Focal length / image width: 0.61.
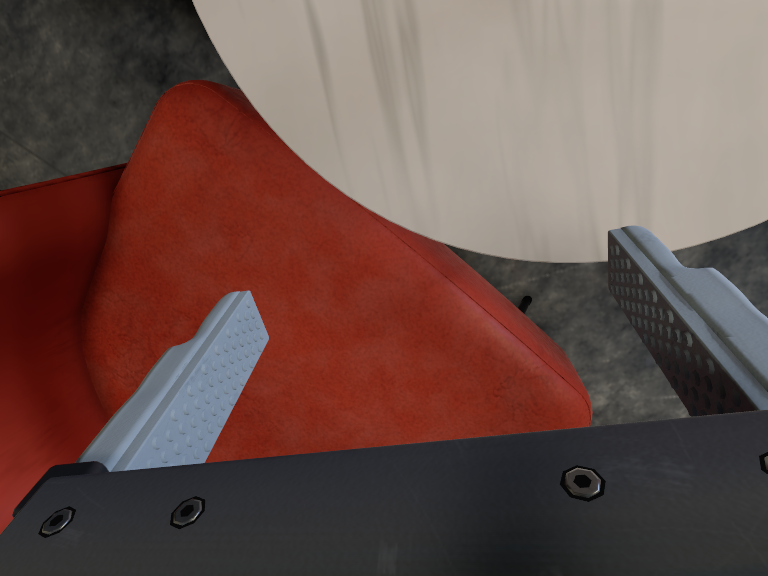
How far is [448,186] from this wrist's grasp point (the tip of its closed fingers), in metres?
0.234

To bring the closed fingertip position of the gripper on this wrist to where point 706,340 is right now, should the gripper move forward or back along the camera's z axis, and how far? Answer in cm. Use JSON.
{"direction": "back", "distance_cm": 6.3}

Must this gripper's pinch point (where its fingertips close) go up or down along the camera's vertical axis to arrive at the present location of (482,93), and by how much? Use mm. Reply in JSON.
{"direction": "up", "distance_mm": 142}

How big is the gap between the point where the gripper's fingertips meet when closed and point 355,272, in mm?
407

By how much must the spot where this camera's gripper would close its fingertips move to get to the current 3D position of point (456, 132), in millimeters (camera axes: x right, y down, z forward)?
(42, -116, 206)

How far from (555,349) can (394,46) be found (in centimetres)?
46.2

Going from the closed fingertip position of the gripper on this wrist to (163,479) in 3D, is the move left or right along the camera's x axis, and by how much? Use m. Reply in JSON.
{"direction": "left", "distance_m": 0.045}

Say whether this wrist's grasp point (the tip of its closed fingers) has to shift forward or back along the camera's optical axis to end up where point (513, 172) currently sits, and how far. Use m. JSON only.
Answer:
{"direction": "forward", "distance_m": 0.208}

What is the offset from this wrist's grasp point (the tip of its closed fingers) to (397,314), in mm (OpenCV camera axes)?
(4, 31, 411)

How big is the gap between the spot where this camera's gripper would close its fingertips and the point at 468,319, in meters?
0.419

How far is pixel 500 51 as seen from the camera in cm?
33.9

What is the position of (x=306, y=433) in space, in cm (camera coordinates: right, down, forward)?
(-10.0, 18.8, 62.1)

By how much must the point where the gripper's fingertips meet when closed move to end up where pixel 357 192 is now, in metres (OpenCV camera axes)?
(-0.033, -0.076, 0.229)

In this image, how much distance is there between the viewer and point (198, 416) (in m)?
0.120

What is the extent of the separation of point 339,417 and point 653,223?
41.7 centimetres

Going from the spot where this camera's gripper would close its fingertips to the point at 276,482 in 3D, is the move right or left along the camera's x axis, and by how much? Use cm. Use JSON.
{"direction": "left", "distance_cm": 2.7}

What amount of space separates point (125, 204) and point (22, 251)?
123mm

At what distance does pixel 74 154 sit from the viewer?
39.18 inches

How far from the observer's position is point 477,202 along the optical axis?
370 millimetres

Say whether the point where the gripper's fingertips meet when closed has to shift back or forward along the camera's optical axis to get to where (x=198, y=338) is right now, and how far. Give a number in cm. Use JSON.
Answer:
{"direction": "back", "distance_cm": 1.8}
